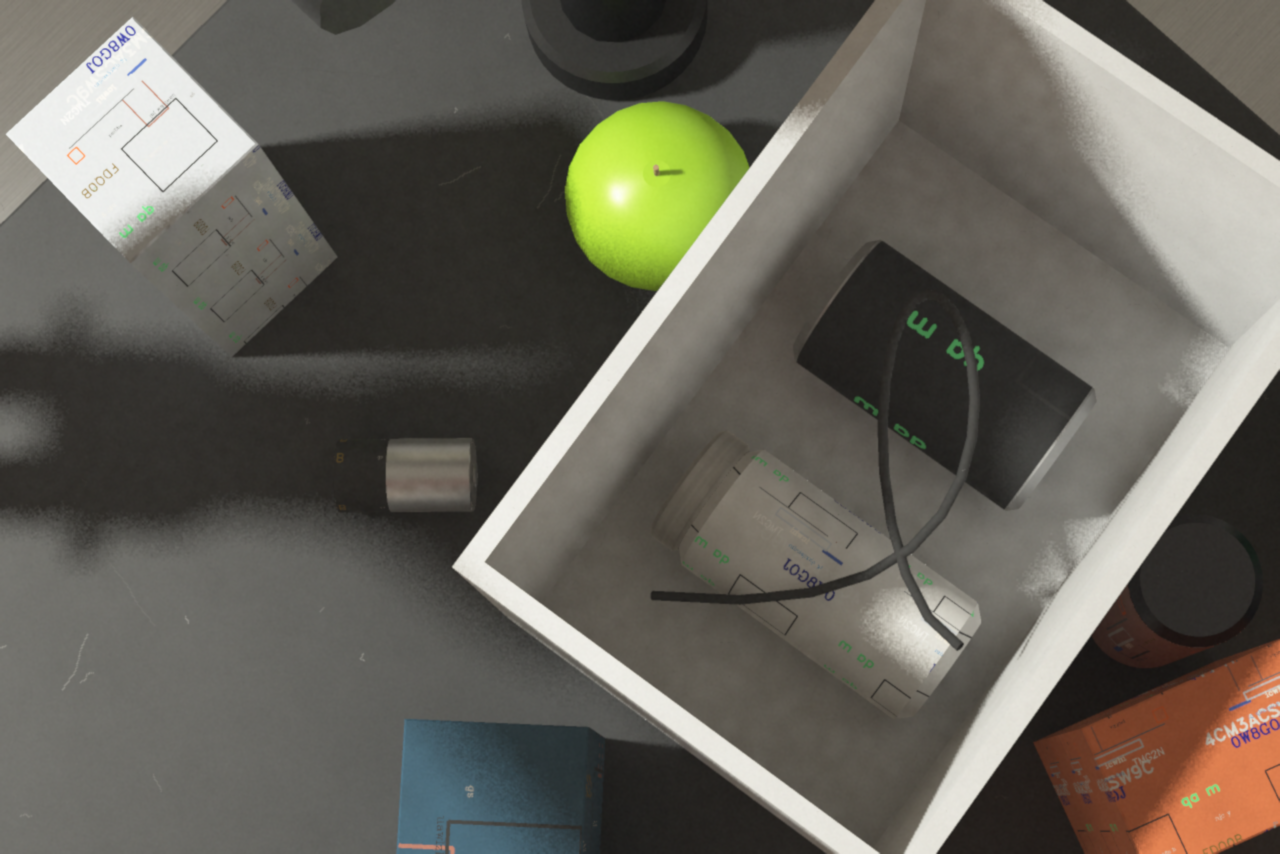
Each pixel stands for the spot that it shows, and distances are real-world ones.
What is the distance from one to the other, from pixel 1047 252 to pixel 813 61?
5.55 inches

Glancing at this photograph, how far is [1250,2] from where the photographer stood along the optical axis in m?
2.002

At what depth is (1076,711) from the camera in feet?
3.562

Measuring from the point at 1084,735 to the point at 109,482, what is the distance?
0.464 m

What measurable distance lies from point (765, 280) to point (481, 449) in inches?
6.05

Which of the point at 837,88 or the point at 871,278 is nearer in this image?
the point at 837,88

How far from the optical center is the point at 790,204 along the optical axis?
99.4cm

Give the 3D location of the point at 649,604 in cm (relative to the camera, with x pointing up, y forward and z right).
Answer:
(-8.0, 109.8, 0.4)

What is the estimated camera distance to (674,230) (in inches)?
41.55

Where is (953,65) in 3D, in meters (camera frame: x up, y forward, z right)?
(0.150, 1.013, 0.130)

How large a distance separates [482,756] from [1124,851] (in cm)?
25.6

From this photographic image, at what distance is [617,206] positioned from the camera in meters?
1.056

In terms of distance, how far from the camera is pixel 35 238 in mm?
1140

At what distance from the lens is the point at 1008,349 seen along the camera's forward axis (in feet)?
3.446

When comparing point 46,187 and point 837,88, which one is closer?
point 837,88

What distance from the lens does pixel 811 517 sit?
1.043 metres

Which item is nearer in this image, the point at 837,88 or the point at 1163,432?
the point at 837,88
